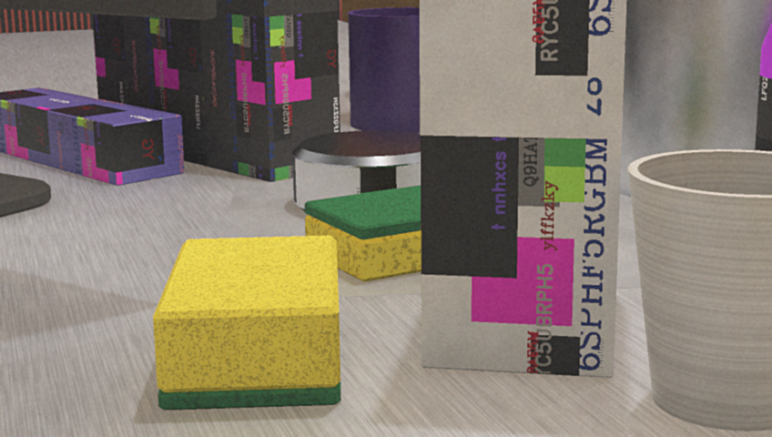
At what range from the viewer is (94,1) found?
535mm

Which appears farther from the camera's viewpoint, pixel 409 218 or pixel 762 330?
pixel 409 218

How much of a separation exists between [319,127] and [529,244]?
35.4cm

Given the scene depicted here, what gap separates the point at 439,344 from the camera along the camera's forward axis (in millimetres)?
440

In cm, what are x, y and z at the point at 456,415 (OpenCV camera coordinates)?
(2.3, 6.4, 40.3)

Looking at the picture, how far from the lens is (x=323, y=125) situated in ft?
2.503

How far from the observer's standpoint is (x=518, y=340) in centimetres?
43.4

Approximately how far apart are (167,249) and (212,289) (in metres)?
0.183

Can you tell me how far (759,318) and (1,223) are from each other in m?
0.426

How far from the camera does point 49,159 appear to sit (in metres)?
0.795

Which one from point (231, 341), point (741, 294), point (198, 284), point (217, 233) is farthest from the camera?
point (217, 233)

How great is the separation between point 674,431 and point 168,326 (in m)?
0.165

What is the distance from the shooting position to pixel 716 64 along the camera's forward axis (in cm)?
63.7

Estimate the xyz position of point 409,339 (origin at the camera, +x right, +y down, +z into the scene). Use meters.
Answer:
(0.009, 0.046, 0.474)

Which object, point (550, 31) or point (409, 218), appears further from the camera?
point (409, 218)

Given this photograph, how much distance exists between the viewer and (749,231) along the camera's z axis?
1.192ft

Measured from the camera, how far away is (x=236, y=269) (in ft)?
1.468
